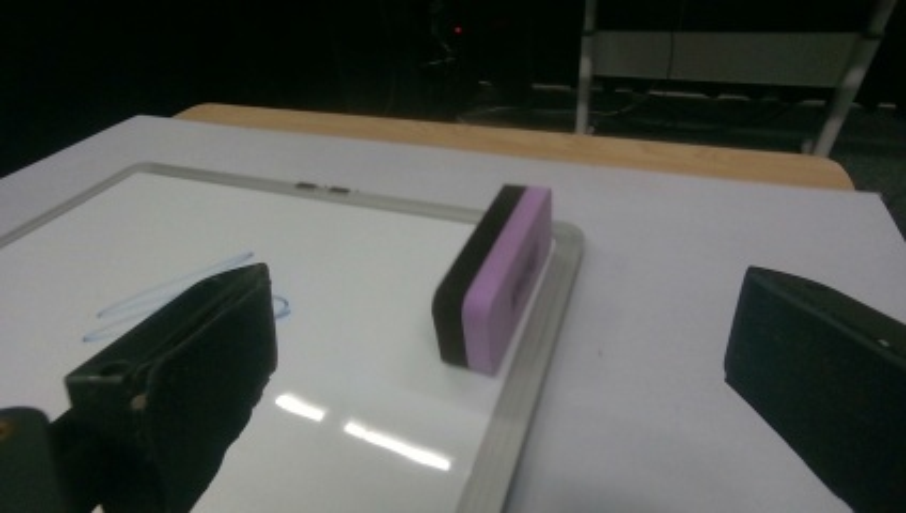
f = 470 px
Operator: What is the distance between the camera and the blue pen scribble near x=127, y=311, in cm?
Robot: 29.9 centimeters
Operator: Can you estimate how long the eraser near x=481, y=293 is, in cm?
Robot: 10.8 centimeters
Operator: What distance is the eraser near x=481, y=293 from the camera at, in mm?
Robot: 209 millimeters
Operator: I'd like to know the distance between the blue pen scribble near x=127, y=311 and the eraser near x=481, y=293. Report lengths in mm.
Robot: 242 millimeters
